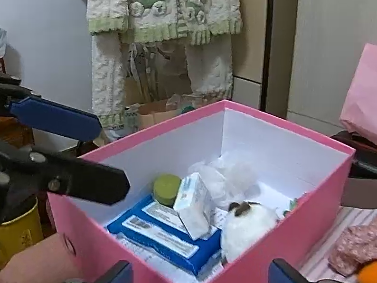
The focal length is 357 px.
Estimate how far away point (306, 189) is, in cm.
45.4
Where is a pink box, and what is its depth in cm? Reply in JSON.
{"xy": [242, 280], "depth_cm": 26.8}
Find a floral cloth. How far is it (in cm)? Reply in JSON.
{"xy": [371, 240], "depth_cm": 33.0}
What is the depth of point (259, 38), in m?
1.258
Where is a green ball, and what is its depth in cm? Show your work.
Position in the image: (166, 187)
Endpoints: (160, 203), (170, 173)
Apparent size = √((170 − 160)² + (203 − 173)²) = 32 px
Physical size ≈ 3.9 cm
Distance from the camera = focal length × physical size ÷ apparent size = 357 × 3.9 ÷ 32 = 43.5 cm
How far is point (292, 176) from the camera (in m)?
0.465
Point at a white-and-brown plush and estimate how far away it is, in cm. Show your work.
Position in the image: (249, 228)
Endpoints: (220, 242), (264, 205)
Apparent size = √((264 − 220)² + (242 − 205)²) = 57 px
Physical size ≈ 5.6 cm
Distance from the camera = focal length × physical size ÷ apparent size = 357 × 5.6 ÷ 57 = 35.1 cm
